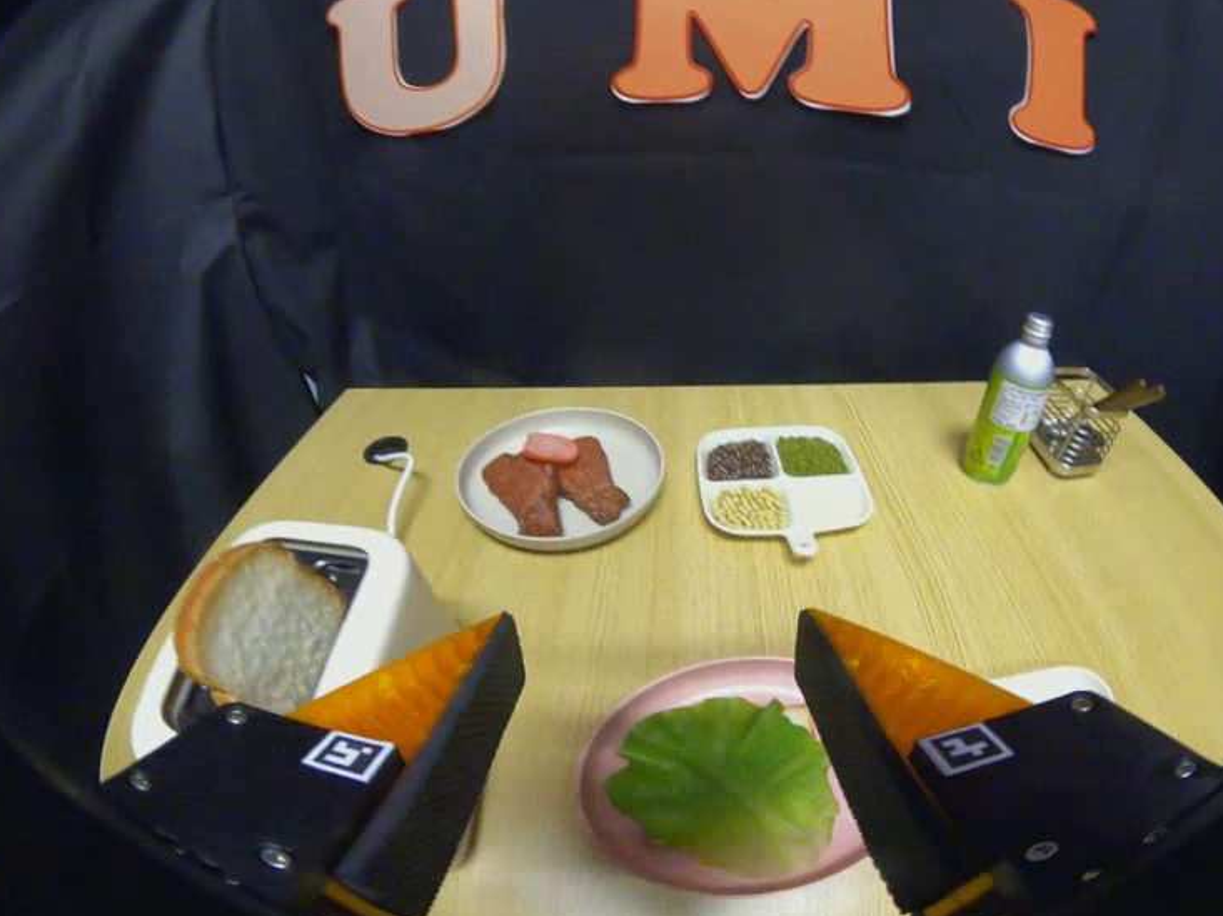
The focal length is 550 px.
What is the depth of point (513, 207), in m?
0.680
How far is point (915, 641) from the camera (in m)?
0.339
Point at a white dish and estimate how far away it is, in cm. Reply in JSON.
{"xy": [574, 422], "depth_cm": 58.8}
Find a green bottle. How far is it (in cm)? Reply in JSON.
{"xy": [1020, 381], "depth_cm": 42.1}
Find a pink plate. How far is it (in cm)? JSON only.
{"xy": [738, 676], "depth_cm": 31.0}
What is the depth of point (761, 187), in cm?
62.4
